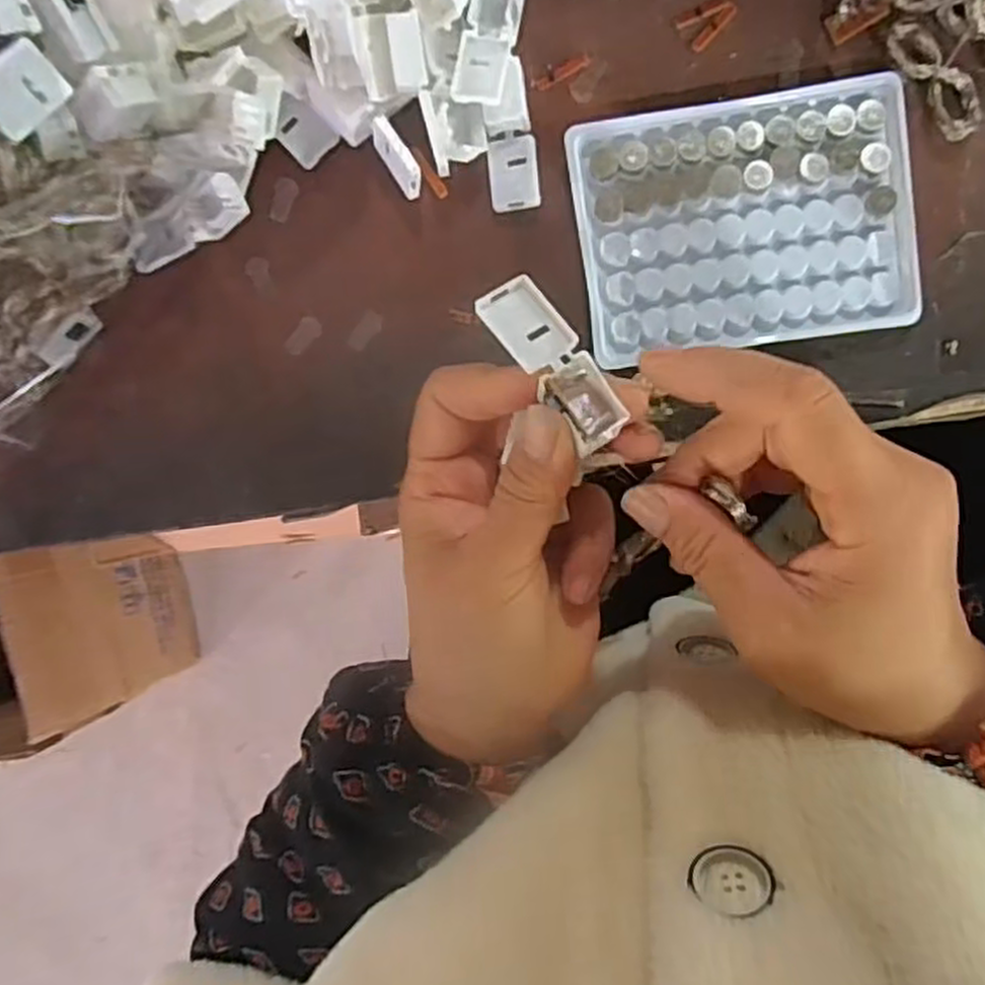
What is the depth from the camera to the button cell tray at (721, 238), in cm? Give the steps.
Opposite edges: (578, 245), (912, 195)
Real span across the view ≈ 13.5 cm
Span in pixels = √((912 − 578)² + (245 − 195)²) = 338 px
Focal length ≈ 780 px
Depth = focal length × real span / span in pixels = 780 × 13.5 / 338 = 31.2 cm
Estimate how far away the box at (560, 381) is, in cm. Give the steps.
Opposite edges: (487, 294), (605, 460)
Real span across the view ≈ 6.1 cm
Span in pixels = √((605 − 487)² + (460 − 294)²) = 204 px
Depth = focal length × real span / span in pixels = 780 × 6.1 / 204 = 23.3 cm
